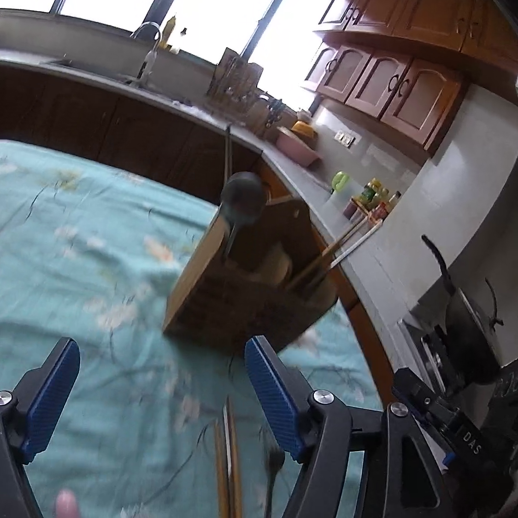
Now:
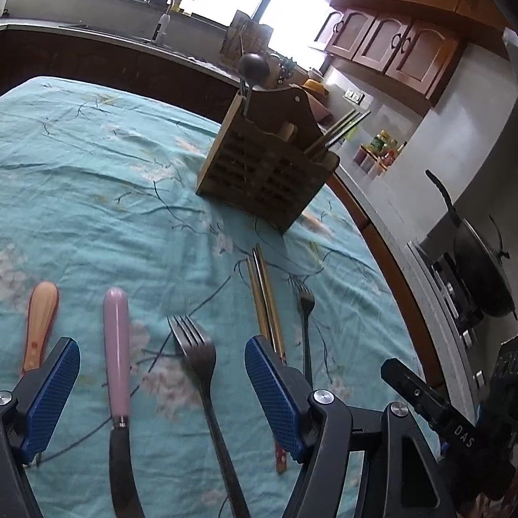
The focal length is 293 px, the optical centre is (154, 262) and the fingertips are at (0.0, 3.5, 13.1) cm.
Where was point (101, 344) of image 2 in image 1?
out of view
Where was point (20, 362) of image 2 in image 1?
out of view
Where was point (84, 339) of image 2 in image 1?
out of view
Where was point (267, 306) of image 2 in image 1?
[231, 474]
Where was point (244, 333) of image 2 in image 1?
[202, 514]
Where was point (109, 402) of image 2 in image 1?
out of view
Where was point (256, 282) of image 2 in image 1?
[221, 449]
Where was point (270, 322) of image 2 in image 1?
[231, 492]
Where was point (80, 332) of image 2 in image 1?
out of view
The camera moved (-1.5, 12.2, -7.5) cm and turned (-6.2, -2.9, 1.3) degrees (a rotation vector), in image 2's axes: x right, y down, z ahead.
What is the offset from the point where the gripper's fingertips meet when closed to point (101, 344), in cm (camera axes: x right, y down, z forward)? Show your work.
Match in image 1: out of view, so can't triangulate
Estimated depth ≈ 17.0 cm
Right of the camera ≈ -3.2 cm
Down from the camera ≈ 5.0 cm
From the fingertips = (right, down, depth) − fingertips = (-3.2, 5.0, 17.0) − (0.0, 3.5, 13.1) = (-3.2, 1.5, 3.9) cm
Would the fingertips close on that exact spot? no
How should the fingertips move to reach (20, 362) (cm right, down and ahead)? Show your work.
Match in image 1: out of view, so can't triangulate
Estimated depth ≈ 14.5 cm
Right of the camera ≈ -7.5 cm
Down from the camera ≈ 5.6 cm
From the fingertips = (right, down, depth) − fingertips = (-7.5, 5.6, 14.5) − (0.0, 3.5, 13.1) = (-7.5, 2.1, 1.4) cm
Would the fingertips close on that exact spot? no
